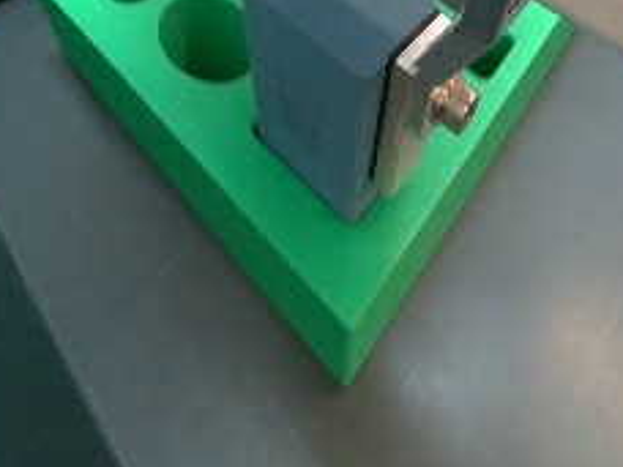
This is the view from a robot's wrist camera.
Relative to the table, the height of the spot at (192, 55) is 20 mm.
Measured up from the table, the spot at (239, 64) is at 21 mm.
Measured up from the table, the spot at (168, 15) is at 45 mm.
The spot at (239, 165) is 48 mm above the table.
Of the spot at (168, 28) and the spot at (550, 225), the spot at (168, 28) is higher.
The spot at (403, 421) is 0 mm above the table.
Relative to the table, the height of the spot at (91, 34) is 49 mm.
